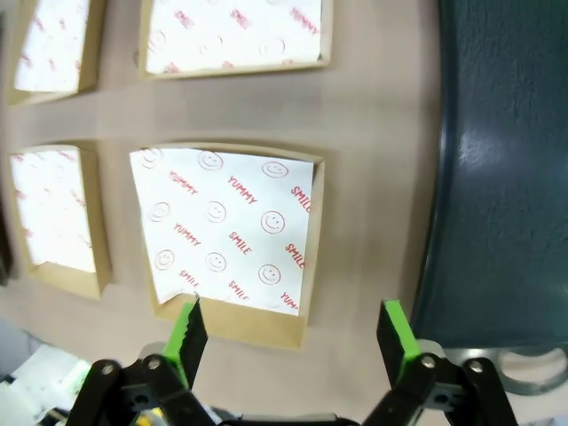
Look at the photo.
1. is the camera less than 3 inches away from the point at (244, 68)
No.
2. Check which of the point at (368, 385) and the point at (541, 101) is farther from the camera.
The point at (368, 385).
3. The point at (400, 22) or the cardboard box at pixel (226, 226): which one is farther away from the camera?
The cardboard box at pixel (226, 226).
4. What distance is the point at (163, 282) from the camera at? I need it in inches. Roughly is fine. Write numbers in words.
Ten inches.
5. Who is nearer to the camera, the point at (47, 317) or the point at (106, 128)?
The point at (106, 128).
